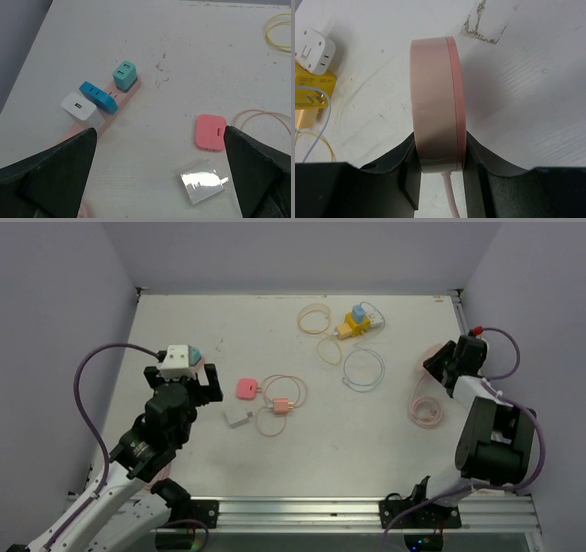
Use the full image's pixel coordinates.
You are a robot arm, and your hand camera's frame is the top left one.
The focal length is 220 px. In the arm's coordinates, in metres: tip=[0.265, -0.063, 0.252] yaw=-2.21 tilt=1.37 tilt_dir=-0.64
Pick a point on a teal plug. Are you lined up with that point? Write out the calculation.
Teal plug: at (125, 74)
Going straight down, the gripper lands at: (164, 183)
Error right in the image ≈ -0.071 m
Error up in the image ≈ 0.169 m
Image right, in the arm's axes = (cos(yaw), sin(yaw)) = (cos(-2.21), sin(-2.21)) = (-0.597, -0.803)
Image up, in the arm's axes = (-sin(yaw), cos(yaw)) = (0.803, -0.597)
Move = error right × image right + error up × image up = -0.071 × (-0.597, -0.803) + 0.169 × (0.803, -0.597) = (0.178, -0.044) m
Target = tip + move = (0.265, -0.063) + (0.178, -0.044) = (0.443, -0.107) m
Length of the move = √(0.178² + (-0.044)²) = 0.183 m
Lined up (within 0.02 m)? 0.183 ≥ 0.02, so no
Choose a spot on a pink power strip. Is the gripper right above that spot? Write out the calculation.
Pink power strip: at (120, 98)
Going straight down, the gripper lands at: (164, 183)
Error right in the image ≈ -0.084 m
Error up in the image ≈ 0.145 m
Image right, in the arm's axes = (cos(yaw), sin(yaw)) = (cos(-2.21), sin(-2.21)) = (-0.597, -0.803)
Image up, in the arm's axes = (-sin(yaw), cos(yaw)) = (0.803, -0.597)
Move = error right × image right + error up × image up = -0.084 × (-0.597, -0.803) + 0.145 × (0.803, -0.597) = (0.167, -0.019) m
Target = tip + move = (0.265, -0.063) + (0.167, -0.019) = (0.432, -0.082) m
Length of the move = √(0.167² + (-0.019)²) = 0.168 m
Lined up (within 0.02 m)? 0.168 ≥ 0.02, so no
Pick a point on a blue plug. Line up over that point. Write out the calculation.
Blue plug: at (98, 96)
Going straight down, the gripper lands at: (164, 183)
Error right in the image ≈ -0.106 m
Error up in the image ≈ 0.117 m
Image right, in the arm's axes = (cos(yaw), sin(yaw)) = (cos(-2.21), sin(-2.21)) = (-0.597, -0.803)
Image up, in the arm's axes = (-sin(yaw), cos(yaw)) = (0.803, -0.597)
Move = error right × image right + error up × image up = -0.106 × (-0.597, -0.803) + 0.117 × (0.803, -0.597) = (0.157, 0.015) m
Target = tip + move = (0.265, -0.063) + (0.157, 0.015) = (0.422, -0.048) m
Length of the move = √(0.157² + 0.015²) = 0.158 m
Already lined up (within 0.02 m)? 0.158 ≥ 0.02, so no
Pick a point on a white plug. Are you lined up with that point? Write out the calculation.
White plug: at (78, 107)
Going straight down, the gripper lands at: (164, 183)
Error right in the image ≈ -0.133 m
Error up in the image ≈ 0.099 m
Image right, in the arm's axes = (cos(yaw), sin(yaw)) = (cos(-2.21), sin(-2.21)) = (-0.597, -0.803)
Image up, in the arm's axes = (-sin(yaw), cos(yaw)) = (0.803, -0.597)
Move = error right × image right + error up × image up = -0.133 × (-0.597, -0.803) + 0.099 × (0.803, -0.597) = (0.159, 0.048) m
Target = tip + move = (0.265, -0.063) + (0.159, 0.048) = (0.424, -0.015) m
Length of the move = √(0.159² + 0.048²) = 0.166 m
Lined up (within 0.02 m)? 0.166 ≥ 0.02, so no
